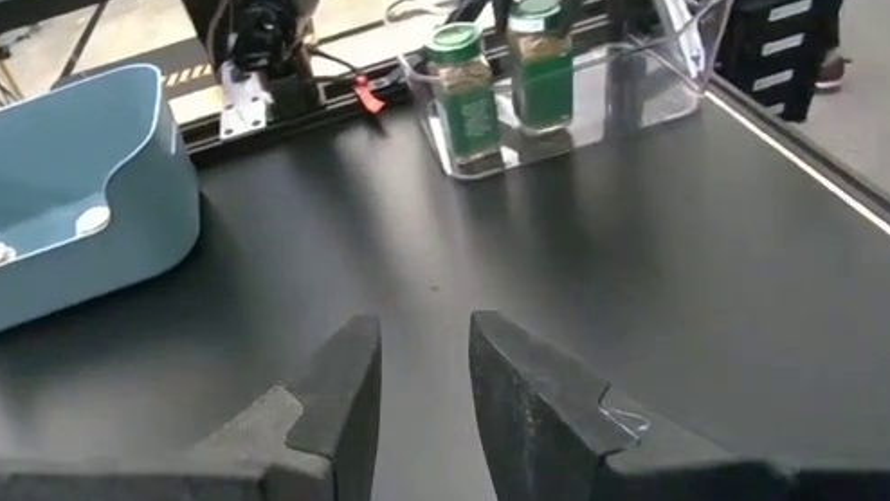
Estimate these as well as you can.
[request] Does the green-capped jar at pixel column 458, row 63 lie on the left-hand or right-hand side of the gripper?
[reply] right
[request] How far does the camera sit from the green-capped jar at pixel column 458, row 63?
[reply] 44 centimetres
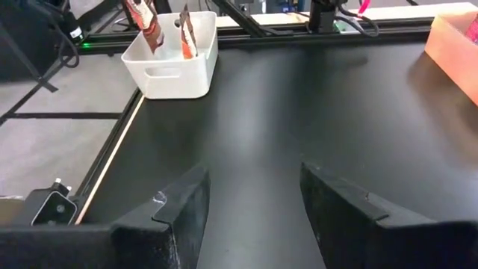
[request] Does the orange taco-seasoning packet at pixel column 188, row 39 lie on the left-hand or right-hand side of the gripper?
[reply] left
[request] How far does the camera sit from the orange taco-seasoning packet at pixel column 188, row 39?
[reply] 41 centimetres
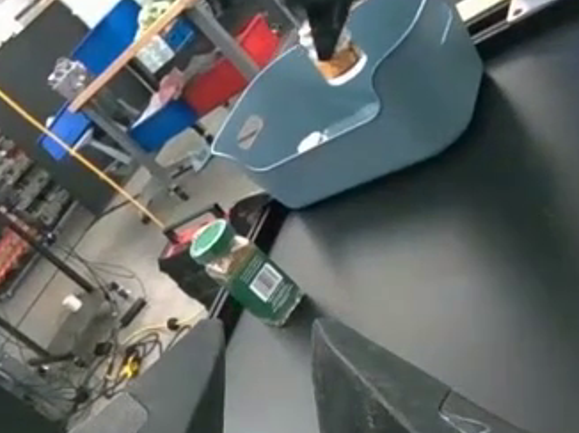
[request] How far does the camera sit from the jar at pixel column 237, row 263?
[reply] 52 centimetres
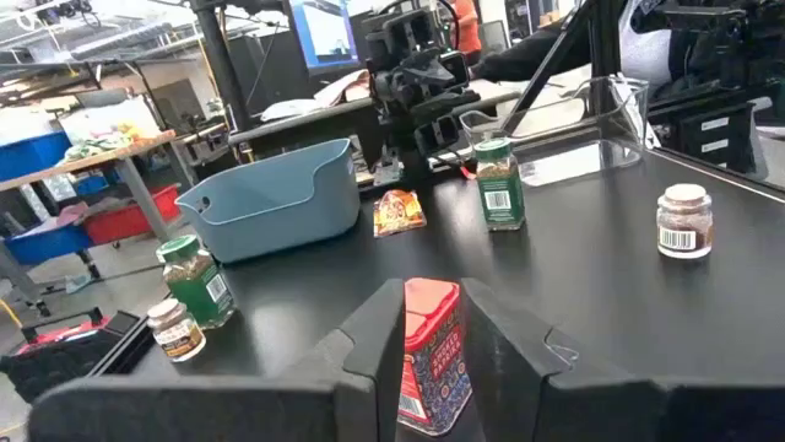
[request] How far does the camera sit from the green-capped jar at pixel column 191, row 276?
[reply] 45 centimetres
